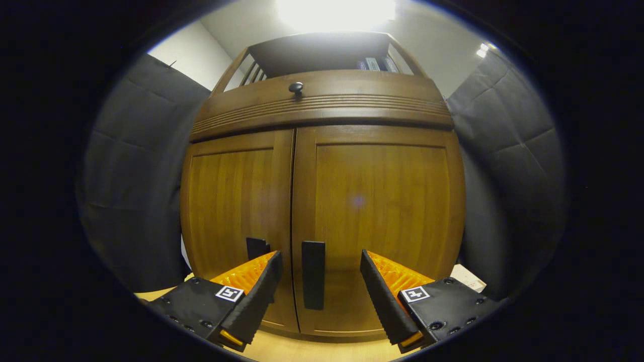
Range to pixel x=361, y=231?
Answer: 0.208 m.
Compute the depth of pixel x=404, y=246 in camera coordinates.
Answer: 0.196 m.
If I'm looking through this camera, how far away is pixel x=311, y=120?
Answer: 0.233 m.
Estimate, in the real 3D scene, the distance from pixel x=316, y=145 to pixel x=376, y=298.
Answer: 0.221 m.
Pixel x=353, y=216 vs pixel x=369, y=277, which is nearer the lens?
Answer: Pixel x=369, y=277.
Estimate the real-world distance between pixel x=361, y=231 and pixel x=369, y=277.
Answer: 0.099 m.
